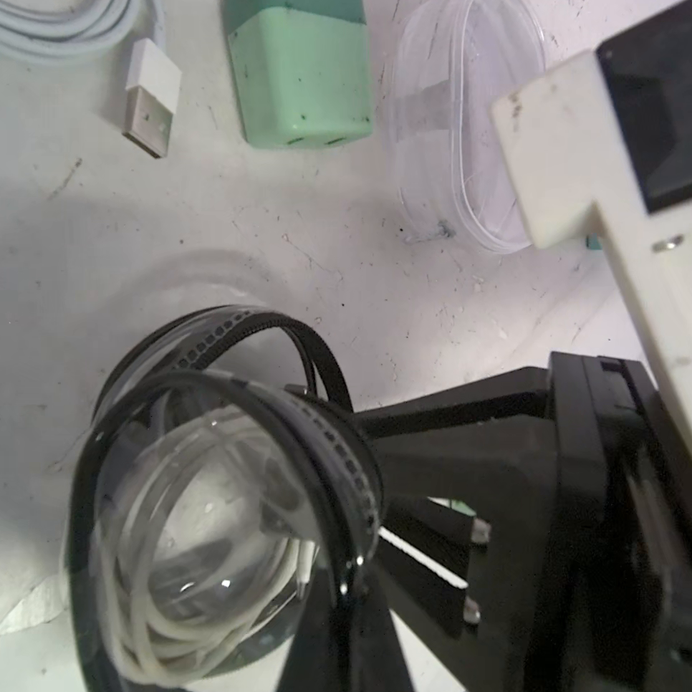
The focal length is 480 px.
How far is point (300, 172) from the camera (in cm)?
17.6
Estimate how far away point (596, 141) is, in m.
0.09
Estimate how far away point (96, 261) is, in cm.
13.1
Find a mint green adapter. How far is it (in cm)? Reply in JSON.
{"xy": [292, 6], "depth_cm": 13.8}
